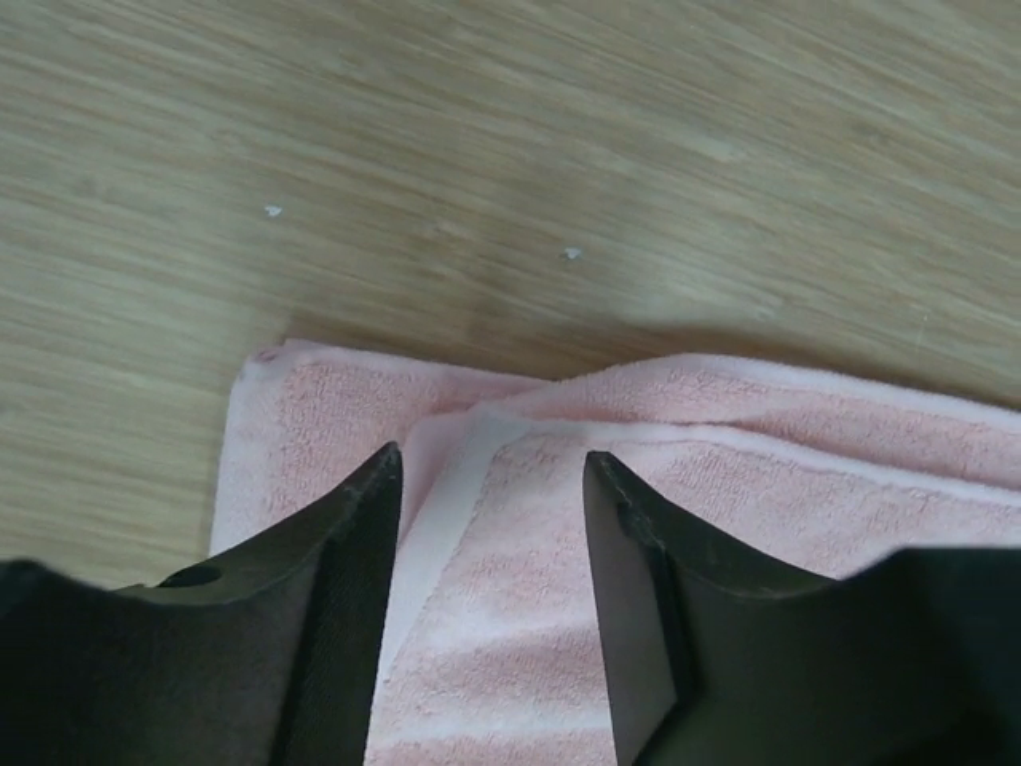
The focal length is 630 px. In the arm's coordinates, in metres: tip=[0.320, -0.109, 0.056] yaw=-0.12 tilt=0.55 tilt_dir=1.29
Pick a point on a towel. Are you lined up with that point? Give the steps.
Towel: pixel (827, 469)
Spot straight below the gripper: (492, 435)
Gap right in the image ≈ 0.106 m
Gap up in the image ≈ -0.022 m
Image right, in the arm's axes = (cos(yaw), sin(yaw)) = (cos(-0.12), sin(-0.12)) = (0.993, -0.120)
Image up, in the arm's axes = (-sin(yaw), cos(yaw)) = (0.120, 0.993)
Move = gap right * image right + gap up * image up = 0.106 * (0.993, -0.120) + (-0.022) * (0.120, 0.993) = (0.103, -0.035) m
Goal = tip + move = (0.320, -0.109) + (0.103, -0.035) = (0.423, -0.144) m
Length of the move = sqrt(0.103^2 + (-0.035)^2) = 0.109 m
Lined up (within 0.02 m)? 0.109 >= 0.02, so no
